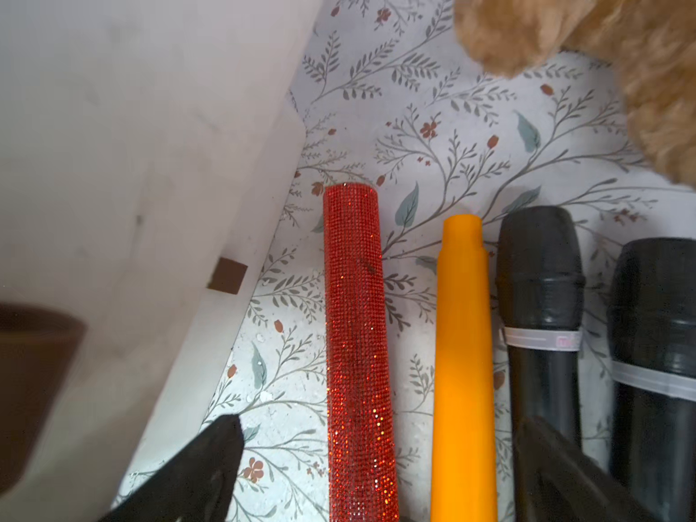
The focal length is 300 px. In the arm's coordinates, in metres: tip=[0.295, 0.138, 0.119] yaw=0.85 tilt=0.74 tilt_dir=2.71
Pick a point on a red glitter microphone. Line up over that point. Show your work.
Red glitter microphone: pixel (364, 497)
Where the gripper would land: (424, 387)
Offset right in the image ≈ -0.029 m
Offset up in the image ≈ -0.050 m
Image right, in the arm's axes = (cos(yaw), sin(yaw)) = (cos(0.85), sin(0.85)) = (0.660, 0.751)
Image up, in the arm's axes = (-sin(yaw), cos(yaw)) = (-0.751, 0.660)
Move = offset right × image right + offset up × image up = -0.029 × (0.660, 0.751) + (-0.050) × (-0.751, 0.660) = (0.018, -0.055) m
Target = tip + move = (0.295, 0.138) + (0.018, -0.055) = (0.313, 0.083) m
Distance to move = √(0.018² + (-0.055)²) = 0.058 m
Lined up already (within 0.02 m)? 0.058 ≥ 0.02, so no
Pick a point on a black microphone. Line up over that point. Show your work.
Black microphone: pixel (666, 310)
Where the gripper would land: (424, 387)
Offset right in the image ≈ 0.118 m
Offset up in the image ≈ 0.040 m
Image right, in the arm's axes = (cos(yaw), sin(yaw)) = (cos(0.85), sin(0.85)) = (0.660, 0.751)
Image up, in the arm's axes = (-sin(yaw), cos(yaw)) = (-0.751, 0.660)
Move = offset right × image right + offset up × image up = 0.118 × (0.660, 0.751) + 0.040 × (-0.751, 0.660) = (0.048, 0.115) m
Target = tip + move = (0.295, 0.138) + (0.048, 0.115) = (0.343, 0.253) m
Distance to move = √(0.048² + 0.115²) = 0.125 m
Lined up already (within 0.02 m)? 0.125 ≥ 0.02, so no
